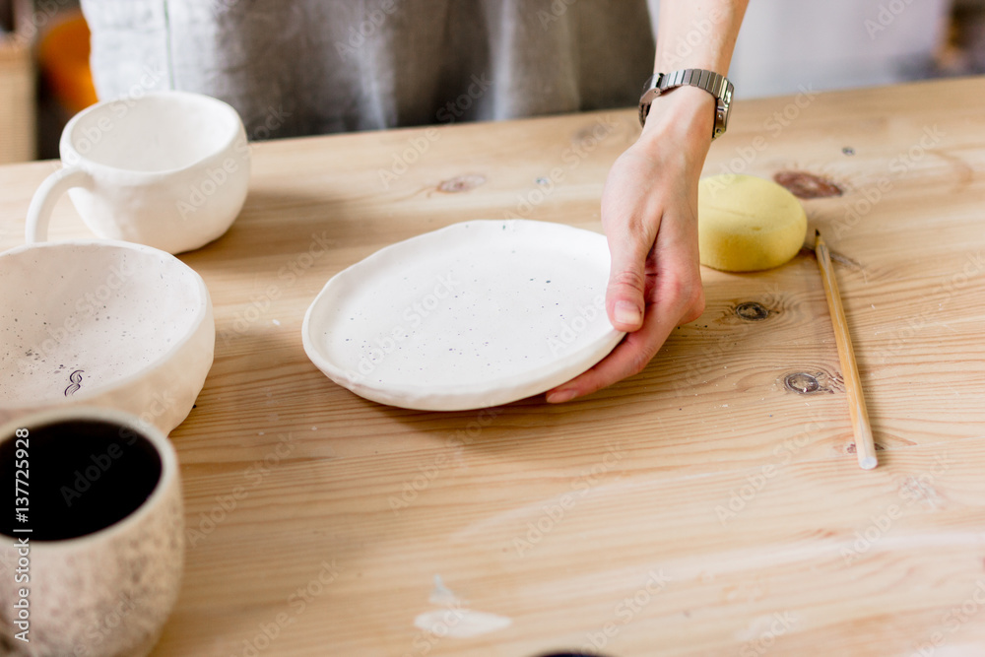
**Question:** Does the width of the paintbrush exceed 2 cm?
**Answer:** no

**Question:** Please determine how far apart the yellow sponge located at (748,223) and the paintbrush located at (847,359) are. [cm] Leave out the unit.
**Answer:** 12.0

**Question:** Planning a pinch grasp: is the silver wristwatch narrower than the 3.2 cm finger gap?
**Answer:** no

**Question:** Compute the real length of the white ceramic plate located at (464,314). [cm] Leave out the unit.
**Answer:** 18.4

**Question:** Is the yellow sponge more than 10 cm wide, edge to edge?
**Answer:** no

